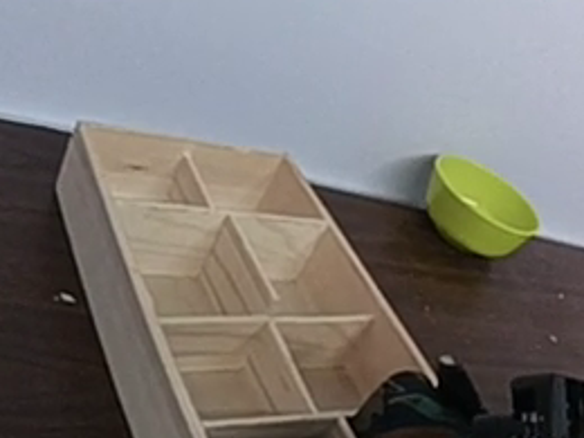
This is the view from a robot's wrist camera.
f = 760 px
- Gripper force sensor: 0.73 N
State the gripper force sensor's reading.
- 0.73 N
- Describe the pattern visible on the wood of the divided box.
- Natural wood grain lines
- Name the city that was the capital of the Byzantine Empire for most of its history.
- Constantinople was the capital of the Byzantine Empire for most of its history.
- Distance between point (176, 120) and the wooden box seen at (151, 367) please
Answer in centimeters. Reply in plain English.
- The Euclidean distance from point (176, 120) to the wooden box seen at (151, 367) measures 30.2 centimeters.
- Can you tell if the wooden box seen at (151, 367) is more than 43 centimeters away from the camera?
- Nope.
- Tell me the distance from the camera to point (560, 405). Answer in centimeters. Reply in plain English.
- Along the camera's viewing axis, point (560, 405) is 22.2 centimeters out.
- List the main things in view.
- Divided wooden box, bowl, dark surface, pale wall
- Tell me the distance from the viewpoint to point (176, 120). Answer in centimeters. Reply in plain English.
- From the look of it, point (176, 120) is 60.0 centimeters from the camera.
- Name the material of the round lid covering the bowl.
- The bowl has no lid; it's open.
